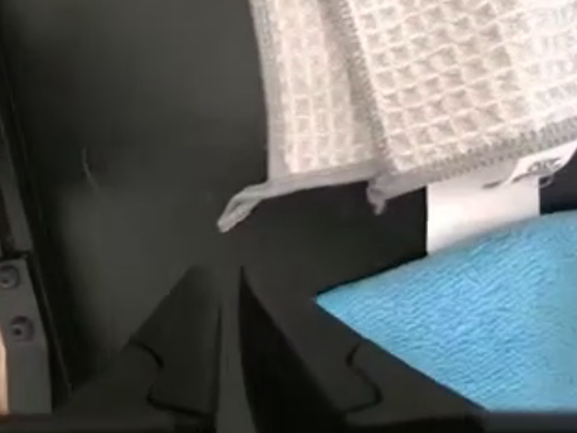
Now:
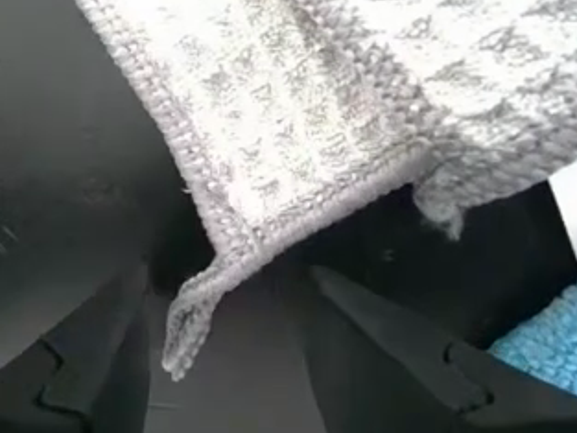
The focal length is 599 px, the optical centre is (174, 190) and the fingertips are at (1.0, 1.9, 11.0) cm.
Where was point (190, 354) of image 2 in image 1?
[238, 215]
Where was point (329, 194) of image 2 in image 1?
[330, 172]
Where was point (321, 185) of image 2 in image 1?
[329, 167]
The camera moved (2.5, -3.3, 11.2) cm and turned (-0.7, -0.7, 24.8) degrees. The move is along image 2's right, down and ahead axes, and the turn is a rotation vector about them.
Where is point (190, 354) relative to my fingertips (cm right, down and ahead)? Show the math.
Match in image 1: (238, 215)
Lens distortion: small
With the camera's turn undone = (238, 215) rotated by (0.7, 0.7, -24.8) degrees = (248, 177)
Shift in y = 177 - 354 = -177 px
Pixels from centre = 177 - 190 = -13 px
Depth = (focal length × move down - pixels from centre × move ahead) / shift = (599 × (-3.3) - (-13) × 11.2) / (-177) = (-1976.7 - (-145.6)) / (-177) = -1831.1 / (-177) = 10.3 cm
Right of the camera = (x - centre x) × depth / focal length = (190 - 174) × 10.3 / 599 = 0.3 cm
Down from the camera = (y - centre y) × depth / focal length = (354 - 190) × 10.3 / 599 = 2.8 cm
From the fingertips = (right, down, depth) - fingertips = (0.3, 2.8, 10.3) - (1.0, 1.9, 11.0) = (-0.7, 0.9, -0.7) cm
Is that point where the fingertips would close? yes
